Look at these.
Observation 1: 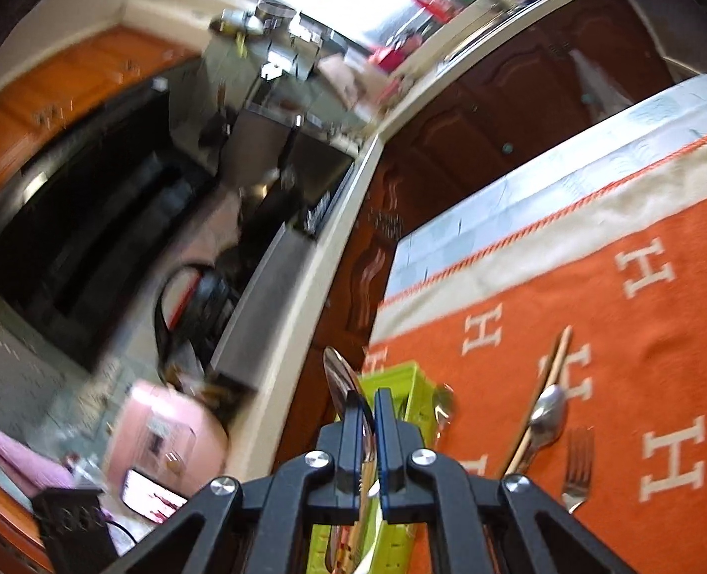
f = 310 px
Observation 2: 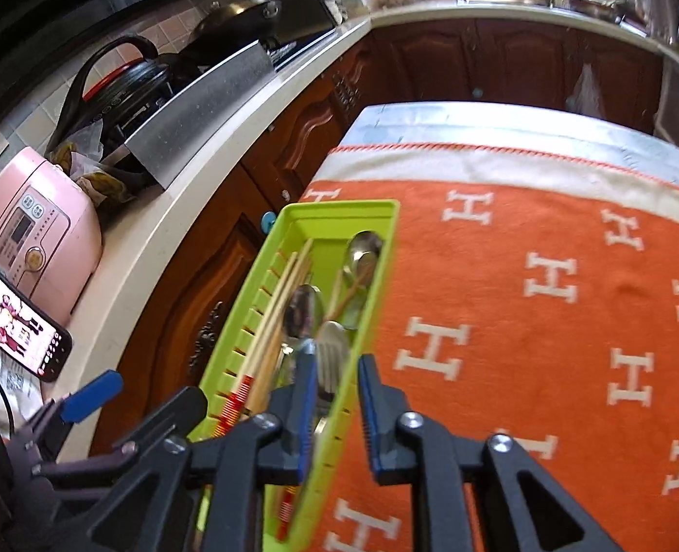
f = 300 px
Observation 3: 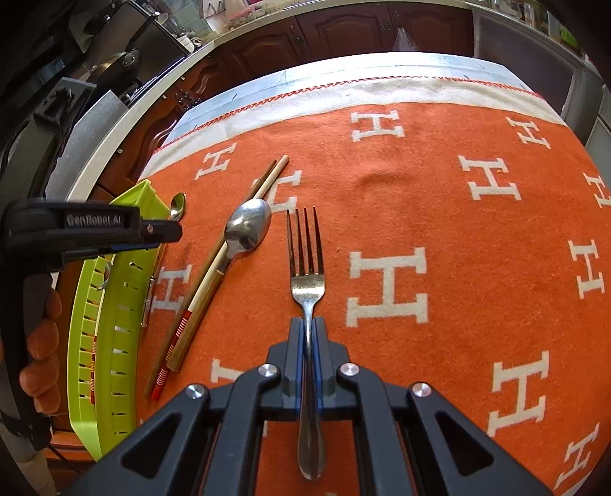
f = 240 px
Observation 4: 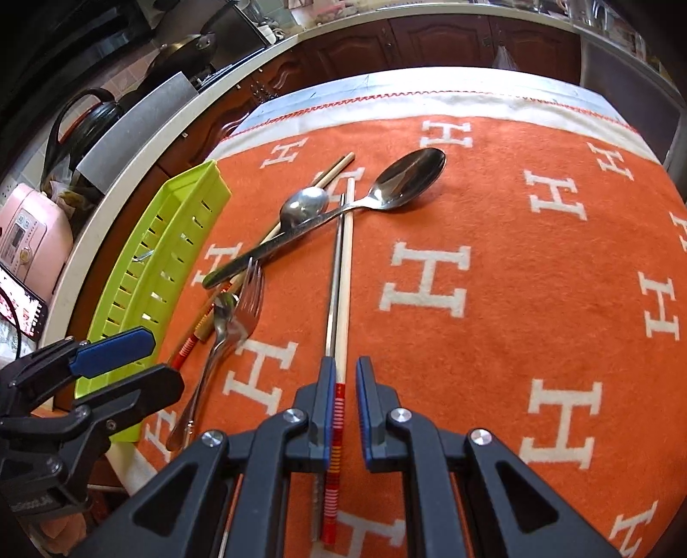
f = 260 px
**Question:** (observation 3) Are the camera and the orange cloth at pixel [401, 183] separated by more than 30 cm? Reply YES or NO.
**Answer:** NO

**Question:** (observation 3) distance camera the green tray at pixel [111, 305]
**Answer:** approximately 14.4 cm

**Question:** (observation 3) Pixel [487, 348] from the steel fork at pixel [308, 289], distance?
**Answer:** approximately 11.1 cm

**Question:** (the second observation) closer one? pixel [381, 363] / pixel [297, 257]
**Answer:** pixel [381, 363]

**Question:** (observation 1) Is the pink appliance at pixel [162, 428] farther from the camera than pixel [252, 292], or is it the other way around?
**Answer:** pixel [252, 292]

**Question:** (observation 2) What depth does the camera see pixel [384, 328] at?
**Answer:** approximately 23.3 cm

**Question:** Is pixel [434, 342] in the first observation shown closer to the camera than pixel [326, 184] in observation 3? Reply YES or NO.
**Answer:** NO

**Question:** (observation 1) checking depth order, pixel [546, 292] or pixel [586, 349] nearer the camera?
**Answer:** pixel [586, 349]

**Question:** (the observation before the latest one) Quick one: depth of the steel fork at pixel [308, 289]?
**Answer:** approximately 13.7 cm

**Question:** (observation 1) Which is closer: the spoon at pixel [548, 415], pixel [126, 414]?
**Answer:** the spoon at pixel [548, 415]

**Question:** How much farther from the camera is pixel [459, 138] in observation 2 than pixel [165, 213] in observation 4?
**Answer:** 6.6 cm

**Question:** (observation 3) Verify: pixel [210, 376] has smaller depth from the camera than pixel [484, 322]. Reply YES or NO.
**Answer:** NO

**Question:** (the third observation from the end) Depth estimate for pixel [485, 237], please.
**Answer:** approximately 24.7 cm

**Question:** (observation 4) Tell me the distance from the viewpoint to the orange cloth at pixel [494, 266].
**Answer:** approximately 12.8 cm

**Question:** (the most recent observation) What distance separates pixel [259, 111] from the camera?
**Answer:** approximately 40.1 cm

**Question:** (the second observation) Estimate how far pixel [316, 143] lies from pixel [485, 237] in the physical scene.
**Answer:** approximately 44.9 cm

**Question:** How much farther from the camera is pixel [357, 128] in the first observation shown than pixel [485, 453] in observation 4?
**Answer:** 109.6 cm

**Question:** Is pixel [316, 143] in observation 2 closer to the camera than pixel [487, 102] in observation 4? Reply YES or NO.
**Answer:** NO

